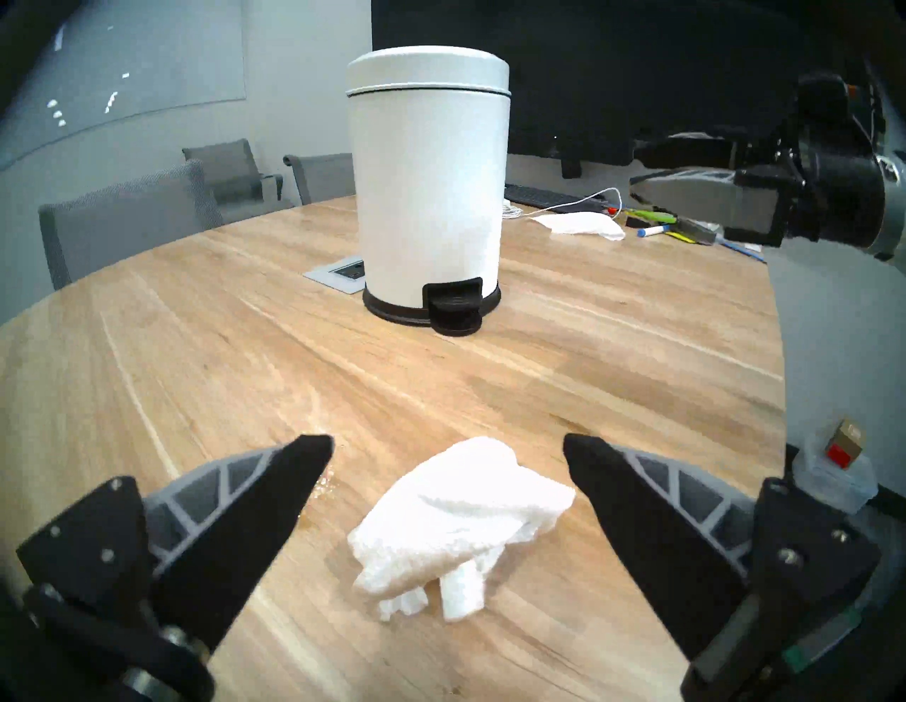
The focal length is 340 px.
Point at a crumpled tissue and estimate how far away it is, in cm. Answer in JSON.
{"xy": [457, 524], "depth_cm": 15.4}
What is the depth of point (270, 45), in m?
1.67
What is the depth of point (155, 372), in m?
0.31
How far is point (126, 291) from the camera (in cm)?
48.4
